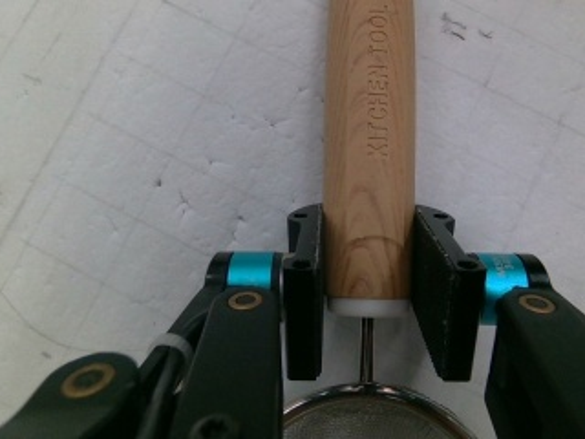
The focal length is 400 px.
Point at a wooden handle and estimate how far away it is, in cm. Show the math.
Pixel: (370, 59)
Opposite edges: (326, 158), (414, 158)
Size in the image = 414 - 326 = 88 px
Physical size: about 1.9 cm
Distance from the camera = focal length * physical size / size in the image = 400 * 1.9 / 88 = 8.6 cm
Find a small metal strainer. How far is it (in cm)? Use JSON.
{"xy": [370, 410], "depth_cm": 8.9}
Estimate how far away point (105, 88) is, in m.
0.112
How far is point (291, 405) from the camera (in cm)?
8.7
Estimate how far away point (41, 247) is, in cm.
10.8
